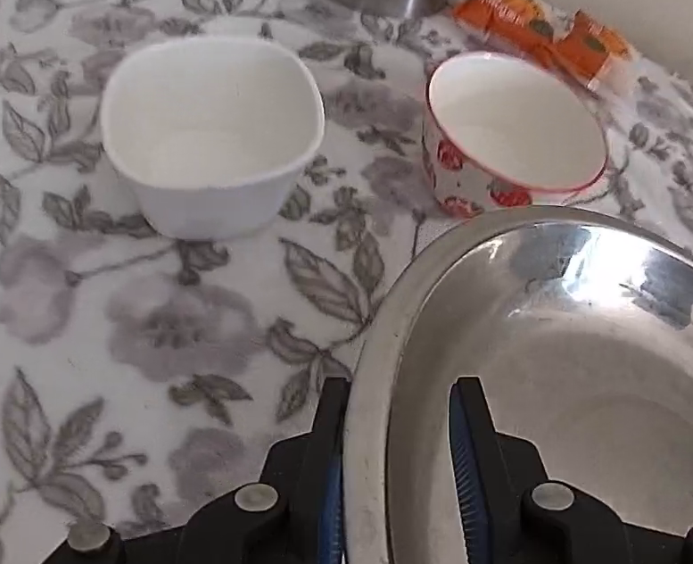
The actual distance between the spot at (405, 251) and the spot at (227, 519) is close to 23.7 cm.
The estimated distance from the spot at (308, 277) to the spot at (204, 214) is 6.4 cm.
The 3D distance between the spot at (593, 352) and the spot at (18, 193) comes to 30.5 cm.
